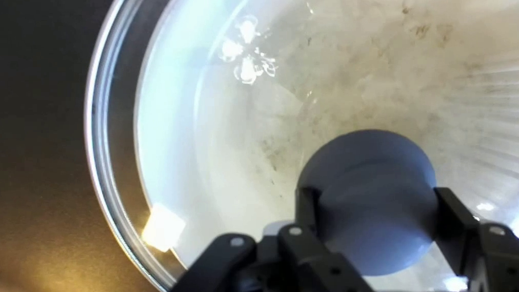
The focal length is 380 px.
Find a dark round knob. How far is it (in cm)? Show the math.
Location: (375, 246)
Endpoints: (321, 147), (428, 249)
Span in pixels = √((428 − 321)² + (249 − 147)²) = 148 px
Actual span ≈ 6.1 cm
Depth = focal length × actual span ÷ span in pixels = 380 × 6.1 ÷ 148 = 15.7 cm
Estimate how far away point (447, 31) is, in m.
0.23
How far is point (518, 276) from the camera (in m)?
0.09
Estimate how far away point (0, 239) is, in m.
0.34
